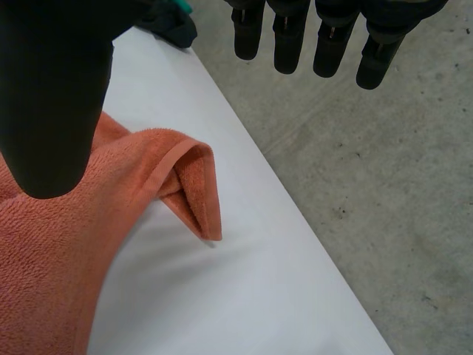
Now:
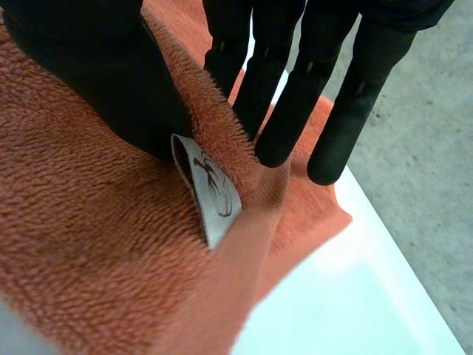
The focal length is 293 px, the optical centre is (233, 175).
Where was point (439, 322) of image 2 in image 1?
out of view
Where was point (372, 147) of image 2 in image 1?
[341, 234]
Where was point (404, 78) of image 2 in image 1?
[359, 185]
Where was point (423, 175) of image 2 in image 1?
[379, 257]
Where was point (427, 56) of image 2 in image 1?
[373, 170]
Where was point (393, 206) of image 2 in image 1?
[360, 280]
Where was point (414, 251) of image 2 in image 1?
[378, 316]
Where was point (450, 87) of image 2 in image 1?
[390, 194]
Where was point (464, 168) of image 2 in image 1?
[406, 253]
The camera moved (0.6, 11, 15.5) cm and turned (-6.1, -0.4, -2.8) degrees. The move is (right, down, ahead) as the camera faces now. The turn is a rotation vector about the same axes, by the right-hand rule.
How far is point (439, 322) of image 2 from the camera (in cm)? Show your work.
Match in image 1: out of view, so can't triangulate
Depth by eye ≈ 36.9 cm
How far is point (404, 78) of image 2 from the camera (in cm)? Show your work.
Match in image 1: (359, 185)
Lens distortion: small
Corrected for the turn = (359, 185) rotated by (6.1, 0.4, 2.8) degrees = (362, 160)
Disparity in y = 160 - 78 = 82 px
Pixels from centre = 160 - 175 = -15 px
Depth = (focal length · move down - pixels from centre · move ahead) / disparity = (293 · 11 - (-15) · 15.5) / 82 = (3223 - (-232.5)) / 82 = 3455.5 / 82 = 42.1 cm
